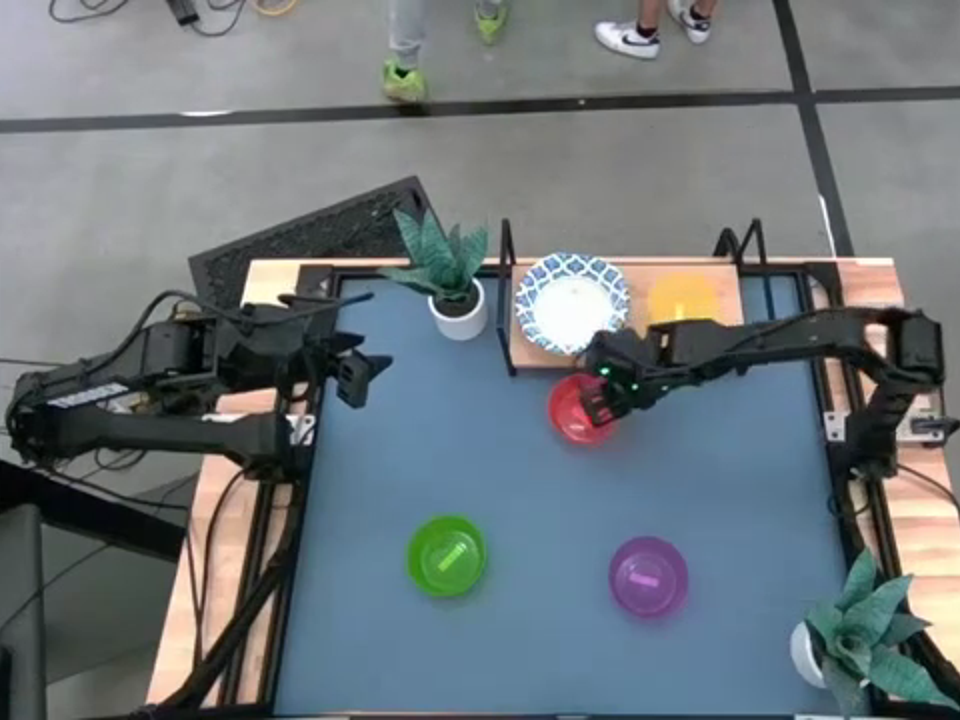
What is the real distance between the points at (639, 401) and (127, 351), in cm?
62.6
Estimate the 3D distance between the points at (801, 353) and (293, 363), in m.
0.582
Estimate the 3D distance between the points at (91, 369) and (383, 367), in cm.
31.1
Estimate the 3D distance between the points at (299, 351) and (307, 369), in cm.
2.6
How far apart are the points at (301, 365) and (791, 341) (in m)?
0.564
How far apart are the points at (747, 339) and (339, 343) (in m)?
0.526
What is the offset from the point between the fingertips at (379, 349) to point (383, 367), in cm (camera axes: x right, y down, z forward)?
1.6, 2.4, -3.6
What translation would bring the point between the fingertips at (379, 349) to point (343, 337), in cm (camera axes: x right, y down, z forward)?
-4.5, -1.6, -1.2
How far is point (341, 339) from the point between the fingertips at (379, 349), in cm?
5.1
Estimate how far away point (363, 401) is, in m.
0.756
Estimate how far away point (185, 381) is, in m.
0.653
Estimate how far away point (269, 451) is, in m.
0.899
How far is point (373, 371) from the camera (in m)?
0.748
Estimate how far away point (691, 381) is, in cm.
77.7
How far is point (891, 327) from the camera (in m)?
0.717
